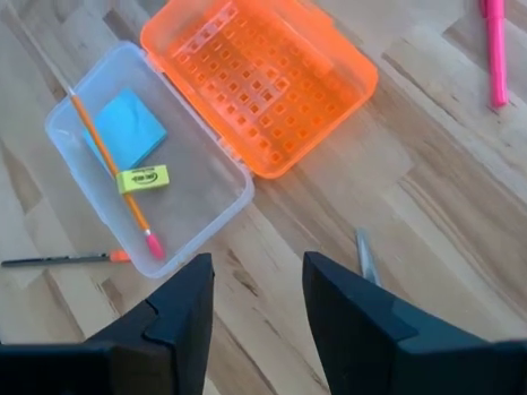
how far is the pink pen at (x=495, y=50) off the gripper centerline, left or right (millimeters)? right by 213 mm
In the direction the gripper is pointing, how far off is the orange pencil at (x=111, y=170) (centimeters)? 27.6 cm
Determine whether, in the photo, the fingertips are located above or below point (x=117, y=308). above
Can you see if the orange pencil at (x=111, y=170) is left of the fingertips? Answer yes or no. yes
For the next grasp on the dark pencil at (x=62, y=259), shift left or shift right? left
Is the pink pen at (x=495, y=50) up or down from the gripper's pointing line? up
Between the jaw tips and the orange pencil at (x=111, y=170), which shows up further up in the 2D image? the orange pencil at (x=111, y=170)
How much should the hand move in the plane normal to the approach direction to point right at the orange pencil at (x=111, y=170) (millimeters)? left by 133 mm / down by 45 mm
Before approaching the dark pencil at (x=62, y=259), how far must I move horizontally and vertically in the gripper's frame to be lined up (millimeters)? left by 188 mm / down by 136 mm
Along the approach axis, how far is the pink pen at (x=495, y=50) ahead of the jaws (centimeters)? 23.5 cm
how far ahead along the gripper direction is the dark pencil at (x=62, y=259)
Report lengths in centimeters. 24.9 cm
